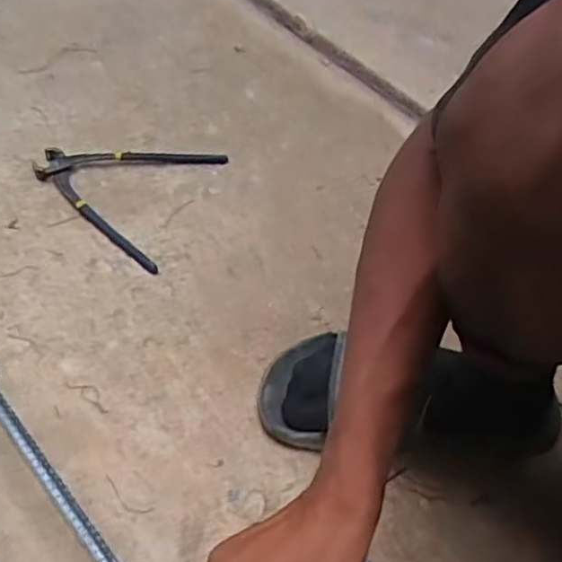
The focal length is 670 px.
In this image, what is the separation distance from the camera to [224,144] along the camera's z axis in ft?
2.702

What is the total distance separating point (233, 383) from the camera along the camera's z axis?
2.043 ft

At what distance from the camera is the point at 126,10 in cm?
97.4

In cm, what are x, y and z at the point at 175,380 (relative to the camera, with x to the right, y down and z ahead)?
(-9.8, 9.3, 62.3)

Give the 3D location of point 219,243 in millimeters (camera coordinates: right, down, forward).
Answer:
(-66, -40, 724)

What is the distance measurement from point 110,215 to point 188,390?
238mm

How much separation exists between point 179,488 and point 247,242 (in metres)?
0.277

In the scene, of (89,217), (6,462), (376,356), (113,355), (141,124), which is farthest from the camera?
(141,124)

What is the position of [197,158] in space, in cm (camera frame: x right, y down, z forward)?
(-10.0, -14.5, 79.9)

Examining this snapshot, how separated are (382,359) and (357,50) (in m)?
0.678

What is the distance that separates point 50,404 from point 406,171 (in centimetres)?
38.6

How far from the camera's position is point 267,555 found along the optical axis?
0.360 m

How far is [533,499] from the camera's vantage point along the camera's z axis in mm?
576

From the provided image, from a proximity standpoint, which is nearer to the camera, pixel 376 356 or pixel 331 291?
pixel 376 356

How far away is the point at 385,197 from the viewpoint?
415 mm

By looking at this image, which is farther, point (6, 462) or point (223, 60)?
point (223, 60)

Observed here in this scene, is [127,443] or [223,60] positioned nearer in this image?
[127,443]

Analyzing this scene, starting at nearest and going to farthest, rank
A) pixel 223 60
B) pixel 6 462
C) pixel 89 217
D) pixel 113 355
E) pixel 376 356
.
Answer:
pixel 376 356 → pixel 6 462 → pixel 113 355 → pixel 89 217 → pixel 223 60

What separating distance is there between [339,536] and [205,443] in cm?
25.4

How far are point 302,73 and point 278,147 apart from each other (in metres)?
0.157

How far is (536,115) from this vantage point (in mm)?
216

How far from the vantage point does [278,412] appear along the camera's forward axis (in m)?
0.585

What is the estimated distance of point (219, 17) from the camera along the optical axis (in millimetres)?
999
